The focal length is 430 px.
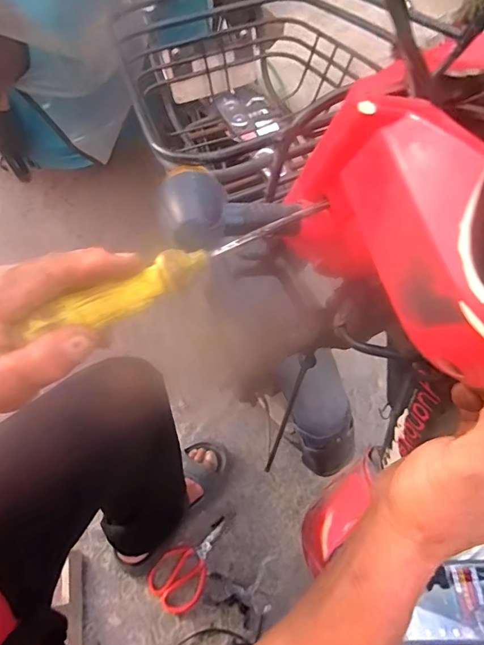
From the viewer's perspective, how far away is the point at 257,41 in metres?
0.527

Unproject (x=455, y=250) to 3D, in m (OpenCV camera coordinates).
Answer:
(0.081, -0.027, 0.163)

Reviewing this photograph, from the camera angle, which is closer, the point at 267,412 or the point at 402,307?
the point at 402,307

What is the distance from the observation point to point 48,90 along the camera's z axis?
78.2cm

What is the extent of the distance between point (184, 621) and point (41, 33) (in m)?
1.014

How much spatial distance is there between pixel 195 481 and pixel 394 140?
2.602ft

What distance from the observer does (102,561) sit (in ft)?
2.798

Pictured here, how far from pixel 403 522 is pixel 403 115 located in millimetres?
202

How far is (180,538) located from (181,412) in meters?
0.261

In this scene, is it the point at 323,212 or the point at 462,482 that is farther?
the point at 323,212

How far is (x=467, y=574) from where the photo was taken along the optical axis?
1.611 ft

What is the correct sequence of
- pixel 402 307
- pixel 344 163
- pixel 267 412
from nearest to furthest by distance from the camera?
pixel 402 307 → pixel 344 163 → pixel 267 412

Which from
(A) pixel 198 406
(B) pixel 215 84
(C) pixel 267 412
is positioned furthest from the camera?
(A) pixel 198 406

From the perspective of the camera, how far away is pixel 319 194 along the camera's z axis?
26.8cm

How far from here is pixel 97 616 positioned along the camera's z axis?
0.805m

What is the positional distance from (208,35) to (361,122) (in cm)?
39.6

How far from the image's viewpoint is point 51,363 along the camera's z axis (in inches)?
9.09

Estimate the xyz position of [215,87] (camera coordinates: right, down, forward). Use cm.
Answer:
(-3.4, -29.7, 54.2)

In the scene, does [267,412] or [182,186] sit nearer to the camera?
[182,186]

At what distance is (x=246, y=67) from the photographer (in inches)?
21.38

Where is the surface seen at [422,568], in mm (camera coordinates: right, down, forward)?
(97, 132, 231)

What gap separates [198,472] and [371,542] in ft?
2.204

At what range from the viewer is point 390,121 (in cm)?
18.9
